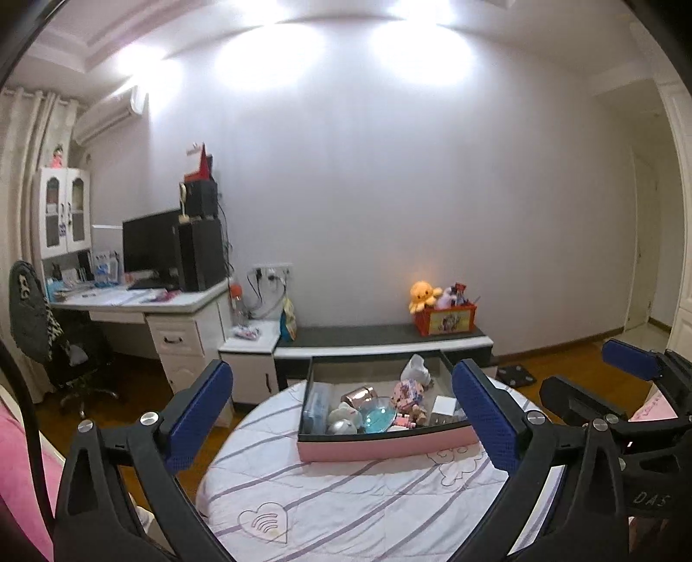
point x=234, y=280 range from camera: 4.9ft.
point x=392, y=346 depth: 4.3ft.
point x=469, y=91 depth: 4.1ft.
